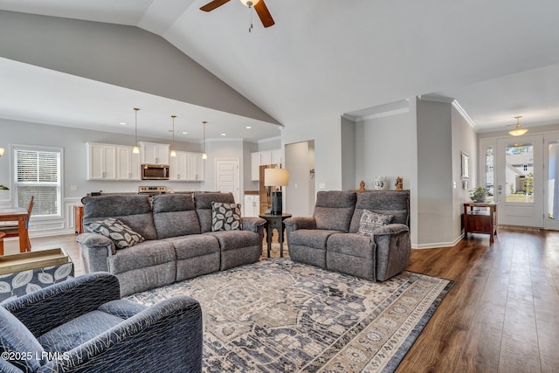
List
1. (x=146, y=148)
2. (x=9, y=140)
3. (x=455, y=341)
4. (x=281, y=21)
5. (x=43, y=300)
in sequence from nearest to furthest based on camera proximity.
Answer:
1. (x=43, y=300)
2. (x=455, y=341)
3. (x=281, y=21)
4. (x=9, y=140)
5. (x=146, y=148)

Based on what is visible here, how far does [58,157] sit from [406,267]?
746 cm

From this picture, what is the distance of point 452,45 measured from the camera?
328 cm

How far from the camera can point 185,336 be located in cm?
108

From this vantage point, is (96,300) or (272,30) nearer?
(96,300)

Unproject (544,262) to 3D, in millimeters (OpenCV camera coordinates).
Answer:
(3702, 1061, 3621)

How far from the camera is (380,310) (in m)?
2.27

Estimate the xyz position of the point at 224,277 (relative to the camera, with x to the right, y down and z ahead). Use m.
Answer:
(-0.66, 1.08, 3.09)

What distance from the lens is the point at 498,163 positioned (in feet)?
22.3

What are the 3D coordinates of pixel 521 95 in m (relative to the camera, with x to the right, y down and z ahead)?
(4.25, -1.59, 4.55)

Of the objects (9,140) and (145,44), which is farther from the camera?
(9,140)

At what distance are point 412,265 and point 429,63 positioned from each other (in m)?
2.82

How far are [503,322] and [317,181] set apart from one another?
4004 mm

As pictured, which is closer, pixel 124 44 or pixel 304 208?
pixel 124 44

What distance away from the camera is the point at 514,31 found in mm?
2941

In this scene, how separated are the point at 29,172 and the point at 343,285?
22.8ft

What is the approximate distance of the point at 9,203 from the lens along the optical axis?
542cm

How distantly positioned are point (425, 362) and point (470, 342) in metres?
0.46

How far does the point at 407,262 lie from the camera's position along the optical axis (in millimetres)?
3229

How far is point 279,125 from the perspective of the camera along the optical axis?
6254 mm

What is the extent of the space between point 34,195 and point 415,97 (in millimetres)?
8034

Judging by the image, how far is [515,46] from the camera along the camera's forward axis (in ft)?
10.2

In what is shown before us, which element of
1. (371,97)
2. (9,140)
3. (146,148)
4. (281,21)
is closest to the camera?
(281,21)
